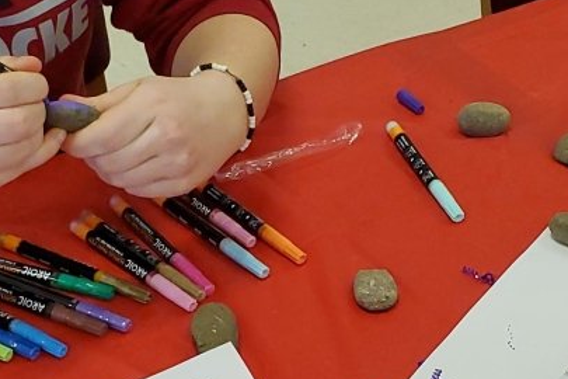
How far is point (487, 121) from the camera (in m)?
1.106
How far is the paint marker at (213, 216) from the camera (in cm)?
101.2
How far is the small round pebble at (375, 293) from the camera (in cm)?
94.1
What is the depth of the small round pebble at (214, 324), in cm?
91.4
